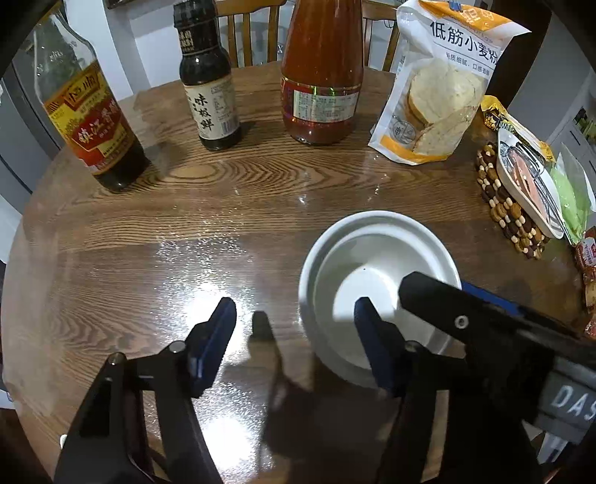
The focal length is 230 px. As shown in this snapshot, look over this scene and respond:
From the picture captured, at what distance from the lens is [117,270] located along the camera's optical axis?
0.150 metres

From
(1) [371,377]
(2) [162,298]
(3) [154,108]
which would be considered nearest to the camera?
(1) [371,377]

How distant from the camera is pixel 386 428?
112 millimetres

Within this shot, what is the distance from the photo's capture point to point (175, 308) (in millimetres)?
142

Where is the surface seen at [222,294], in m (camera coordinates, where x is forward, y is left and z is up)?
(0.149, 0.053, -0.035)

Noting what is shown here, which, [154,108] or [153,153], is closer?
[153,153]

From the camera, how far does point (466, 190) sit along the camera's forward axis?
0.663ft

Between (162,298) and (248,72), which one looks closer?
(162,298)

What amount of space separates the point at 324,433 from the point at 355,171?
0.701 feet

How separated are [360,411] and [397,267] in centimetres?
10.0

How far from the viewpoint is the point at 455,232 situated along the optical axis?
178 mm

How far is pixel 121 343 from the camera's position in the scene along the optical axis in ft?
0.413

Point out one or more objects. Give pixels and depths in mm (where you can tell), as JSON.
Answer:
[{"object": "flour bag", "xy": [440, 93], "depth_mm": 127}, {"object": "white bowl", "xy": [373, 261]}, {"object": "beaded mat", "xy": [507, 212]}, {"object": "outer bowl", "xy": [313, 261], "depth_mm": 96}, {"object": "round wooden desk", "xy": [230, 209], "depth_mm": 178}]

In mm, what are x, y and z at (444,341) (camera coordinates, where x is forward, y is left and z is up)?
(88, -71, -48)

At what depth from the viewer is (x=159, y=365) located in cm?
6.3

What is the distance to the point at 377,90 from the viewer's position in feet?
0.902

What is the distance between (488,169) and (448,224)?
0.348ft

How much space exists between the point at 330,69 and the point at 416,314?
168mm
